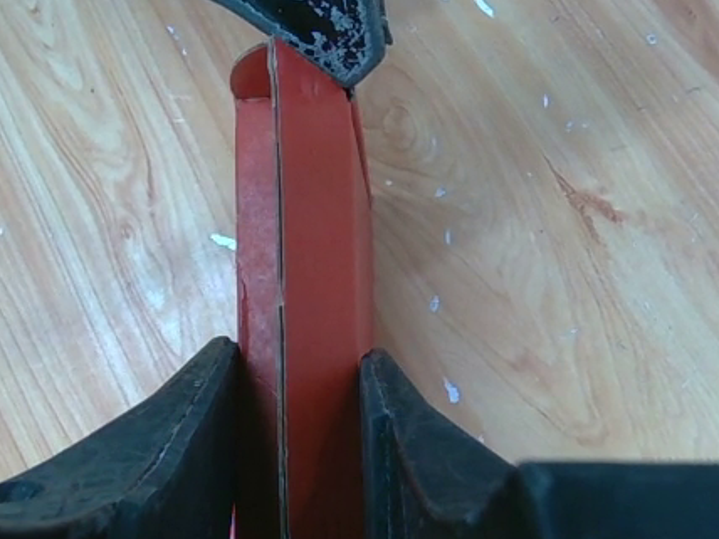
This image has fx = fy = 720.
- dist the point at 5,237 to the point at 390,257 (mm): 123
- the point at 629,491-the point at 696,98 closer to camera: point at 629,491
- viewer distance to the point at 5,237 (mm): 226
